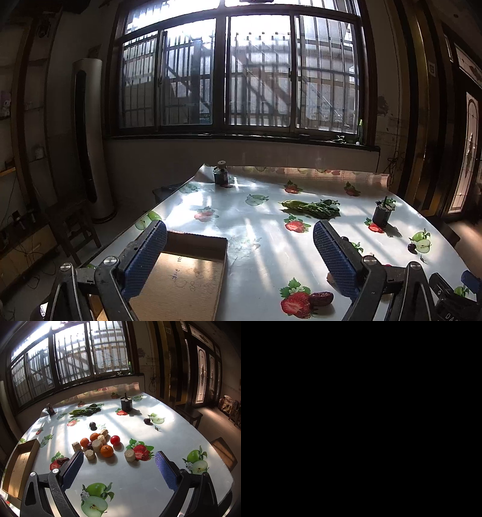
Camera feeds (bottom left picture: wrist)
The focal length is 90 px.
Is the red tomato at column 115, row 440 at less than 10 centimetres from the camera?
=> No
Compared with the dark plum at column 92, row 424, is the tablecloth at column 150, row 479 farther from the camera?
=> No
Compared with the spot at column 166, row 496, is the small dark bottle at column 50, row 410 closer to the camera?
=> No
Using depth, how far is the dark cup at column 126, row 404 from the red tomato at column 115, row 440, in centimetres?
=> 22.7
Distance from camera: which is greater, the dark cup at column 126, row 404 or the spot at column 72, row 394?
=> spot at column 72, row 394
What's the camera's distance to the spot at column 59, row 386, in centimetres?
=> 117.8
